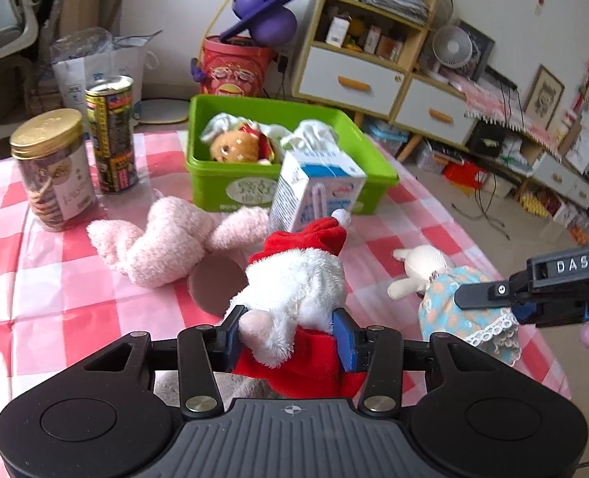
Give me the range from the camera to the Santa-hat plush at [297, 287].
150mm
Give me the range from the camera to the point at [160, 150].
388mm
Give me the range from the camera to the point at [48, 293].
205mm
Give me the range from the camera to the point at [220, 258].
251mm
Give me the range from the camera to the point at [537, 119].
1278mm
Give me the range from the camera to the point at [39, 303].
196mm
